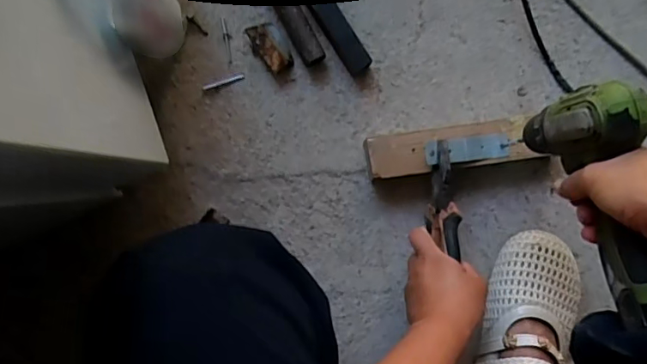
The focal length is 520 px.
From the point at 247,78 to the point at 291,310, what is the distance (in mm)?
305

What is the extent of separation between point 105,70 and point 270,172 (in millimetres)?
215

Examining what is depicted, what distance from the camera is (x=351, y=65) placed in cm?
59.4

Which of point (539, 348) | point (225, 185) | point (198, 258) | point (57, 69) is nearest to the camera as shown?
point (198, 258)

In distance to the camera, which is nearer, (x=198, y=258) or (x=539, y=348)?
(x=198, y=258)

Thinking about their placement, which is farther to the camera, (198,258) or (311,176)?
(311,176)

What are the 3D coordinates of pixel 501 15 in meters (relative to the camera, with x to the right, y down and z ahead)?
(0.213, -0.200, 0.621)

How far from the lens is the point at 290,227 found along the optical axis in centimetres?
60.6

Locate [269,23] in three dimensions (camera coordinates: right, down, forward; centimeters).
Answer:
(-6.2, -18.3, 59.9)

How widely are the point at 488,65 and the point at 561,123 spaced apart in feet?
0.746

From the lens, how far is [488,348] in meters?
0.575

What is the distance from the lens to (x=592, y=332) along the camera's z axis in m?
0.392

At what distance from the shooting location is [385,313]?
0.613 m

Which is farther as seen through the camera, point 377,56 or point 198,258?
point 377,56

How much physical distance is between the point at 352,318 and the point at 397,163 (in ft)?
0.627

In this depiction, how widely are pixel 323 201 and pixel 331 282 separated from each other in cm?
9.7

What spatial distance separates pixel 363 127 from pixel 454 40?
0.498ft

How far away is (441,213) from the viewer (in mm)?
542

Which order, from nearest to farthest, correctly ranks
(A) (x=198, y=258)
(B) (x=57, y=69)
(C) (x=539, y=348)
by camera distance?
1. (A) (x=198, y=258)
2. (B) (x=57, y=69)
3. (C) (x=539, y=348)

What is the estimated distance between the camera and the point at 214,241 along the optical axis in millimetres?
386

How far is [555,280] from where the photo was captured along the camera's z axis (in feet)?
1.893

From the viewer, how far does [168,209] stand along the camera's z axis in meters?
0.605

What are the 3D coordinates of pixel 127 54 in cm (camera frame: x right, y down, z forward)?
(-19.6, -12.8, 51.9)
